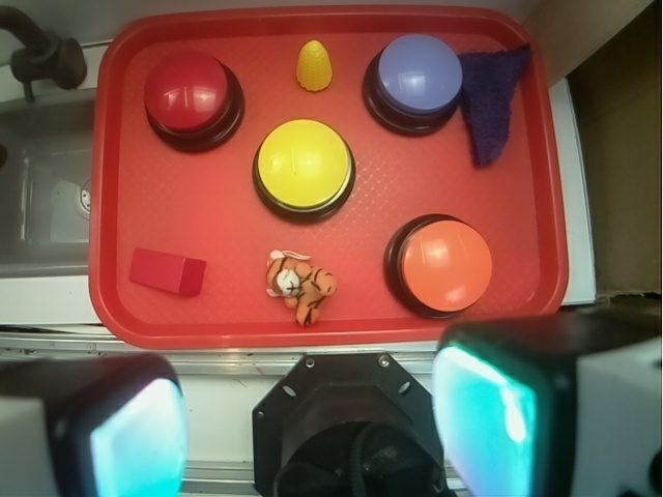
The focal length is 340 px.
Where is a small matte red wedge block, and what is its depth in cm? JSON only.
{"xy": [167, 271], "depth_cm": 28.2}
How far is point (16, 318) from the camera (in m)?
0.296
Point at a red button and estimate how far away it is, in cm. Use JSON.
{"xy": [189, 93], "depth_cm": 27.9}
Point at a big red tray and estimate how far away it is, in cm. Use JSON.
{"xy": [208, 207], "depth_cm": 30.4}
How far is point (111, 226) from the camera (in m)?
0.298
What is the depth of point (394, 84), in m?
0.284
